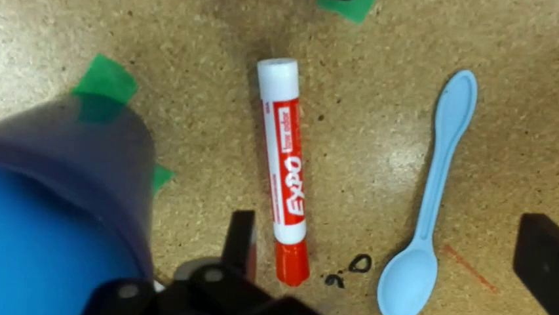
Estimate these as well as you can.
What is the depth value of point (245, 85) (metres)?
0.231 m

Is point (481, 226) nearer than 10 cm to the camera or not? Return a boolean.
False

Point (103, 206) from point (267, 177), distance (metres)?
0.134 m

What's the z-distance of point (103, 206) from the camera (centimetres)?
12.0 cm

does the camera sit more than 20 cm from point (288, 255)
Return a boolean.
True

